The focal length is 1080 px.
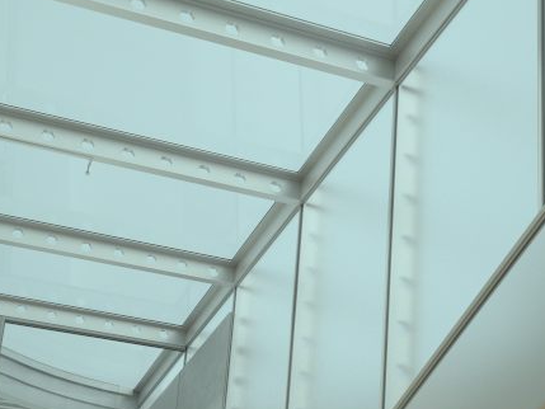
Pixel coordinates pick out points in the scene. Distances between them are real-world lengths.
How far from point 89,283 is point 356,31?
4.62 metres

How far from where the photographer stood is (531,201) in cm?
531

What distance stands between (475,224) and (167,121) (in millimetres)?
3266

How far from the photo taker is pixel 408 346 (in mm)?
6211

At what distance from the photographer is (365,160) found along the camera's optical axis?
777cm

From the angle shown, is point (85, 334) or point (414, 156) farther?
point (85, 334)

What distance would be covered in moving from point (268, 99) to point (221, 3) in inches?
41.9

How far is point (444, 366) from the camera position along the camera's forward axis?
7.02 feet

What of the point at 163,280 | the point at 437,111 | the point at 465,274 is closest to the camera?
the point at 465,274

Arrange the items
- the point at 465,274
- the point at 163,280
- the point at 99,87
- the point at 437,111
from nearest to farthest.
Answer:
the point at 465,274 < the point at 437,111 < the point at 99,87 < the point at 163,280

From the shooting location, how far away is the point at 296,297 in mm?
8467

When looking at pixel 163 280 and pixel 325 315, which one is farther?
pixel 163 280

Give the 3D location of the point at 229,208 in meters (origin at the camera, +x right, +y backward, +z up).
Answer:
(-0.37, -9.53, -0.06)

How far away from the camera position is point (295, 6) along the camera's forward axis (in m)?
7.27

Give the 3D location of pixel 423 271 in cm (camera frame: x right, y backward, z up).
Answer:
(87, -630, -38)

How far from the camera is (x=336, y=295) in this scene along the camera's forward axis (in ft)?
25.0

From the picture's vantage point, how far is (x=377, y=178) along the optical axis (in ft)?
24.4

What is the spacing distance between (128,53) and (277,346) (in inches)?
97.2

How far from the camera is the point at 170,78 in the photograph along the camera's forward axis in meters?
7.96

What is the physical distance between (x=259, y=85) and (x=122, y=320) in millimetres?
4442

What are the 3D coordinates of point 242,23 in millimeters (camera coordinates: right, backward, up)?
(-185, -7314, 1098)

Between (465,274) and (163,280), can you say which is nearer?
(465,274)

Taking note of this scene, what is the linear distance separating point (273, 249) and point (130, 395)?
2867 mm
